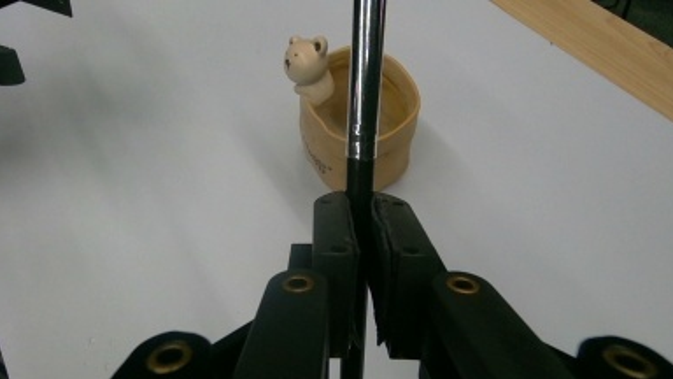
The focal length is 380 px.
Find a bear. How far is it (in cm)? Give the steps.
Location: (305, 57)
Endpoints: (303, 39), (313, 105)
Size in the image = √((313 - 303)² + (105 - 39)²) = 67 px
Physical size ≈ 3.7 cm
Distance from the camera = focal length × physical size / size in the image = 380 × 3.7 / 67 = 21.0 cm
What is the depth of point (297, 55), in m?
0.216
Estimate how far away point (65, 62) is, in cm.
37.2
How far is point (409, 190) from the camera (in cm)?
28.5
